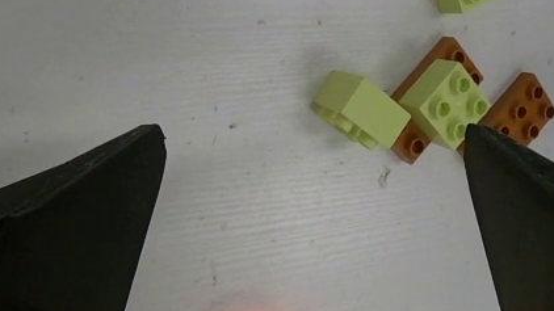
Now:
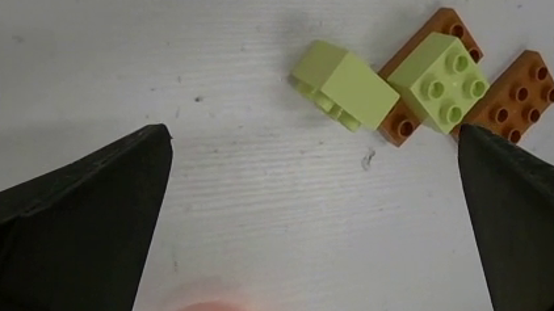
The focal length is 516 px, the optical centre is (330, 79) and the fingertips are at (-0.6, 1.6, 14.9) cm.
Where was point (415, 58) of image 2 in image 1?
[423, 82]
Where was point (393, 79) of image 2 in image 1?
[404, 101]
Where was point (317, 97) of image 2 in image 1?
[337, 120]
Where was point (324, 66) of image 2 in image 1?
[343, 91]
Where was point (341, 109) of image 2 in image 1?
[360, 129]
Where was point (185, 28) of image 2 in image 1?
[220, 63]
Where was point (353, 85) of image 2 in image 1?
[370, 107]
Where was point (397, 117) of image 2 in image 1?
[409, 136]
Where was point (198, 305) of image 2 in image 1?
out of view
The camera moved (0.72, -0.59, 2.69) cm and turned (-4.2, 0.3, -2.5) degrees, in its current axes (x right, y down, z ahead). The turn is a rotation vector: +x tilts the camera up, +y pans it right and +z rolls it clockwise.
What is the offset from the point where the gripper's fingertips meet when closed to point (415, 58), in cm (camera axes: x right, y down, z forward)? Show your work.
In image 1: (423, 82)
Lens distortion: small
With the camera's turn undone = (423, 82) rotated by (4.2, -0.3, 2.5) degrees = (421, 48)
Disparity in y = 48 − 58 = -10 px
Pixels from centre = 48 − 79 = -31 px
Depth = (focal length × move down − pixels from centre × move ahead) / disparity = (516 × (-0.59) − (-31) × 2.69) / (-10) = (-304.44 − (-83.39)) / (-10) = -221.05 / (-10) = 22.1 cm
Right of the camera = (x − centre x) × depth / focal length = (415 − 330) × 22.1 / 516 = 3.6 cm
Down from the camera = (y − centre y) × depth / focal length = (58 − 79) × 22.1 / 516 = -0.9 cm
From the fingertips = (right, down, depth) − fingertips = (3.6, -0.9, 22.1) − (-0.6, 1.6, 14.9) = (4.2, -2.5, 7.2) cm
If I closed now, would that point be between the fingertips? no
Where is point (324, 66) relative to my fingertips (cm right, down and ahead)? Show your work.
In image 1: (343, 91)
Lens distortion: small
With the camera's turn undone = (343, 91) rotated by (4.2, -0.3, 2.5) degrees = (341, 54)
Disparity in x = 341 − 324 = 17 px
Pixels from centre = 341 − 330 = 11 px
Depth = (focal length × move right − pixels from centre × move ahead) / disparity = (516 × 0.72 − 11 × 2.69) / 17 = (371.52 − 29.59) / 17 = 341.93 / 17 = 20.1 cm
Right of the camera = (x − centre x) × depth / focal length = (324 − 330) × 20.1 / 516 = -0.2 cm
Down from the camera = (y − centre y) × depth / focal length = (66 − 79) × 20.1 / 516 = -0.5 cm
From the fingertips = (right, down, depth) − fingertips = (-0.2, -0.5, 20.1) − (-0.6, 1.6, 14.9) = (0.4, -2.1, 5.2) cm
If I closed now, would that point be between the fingertips? no
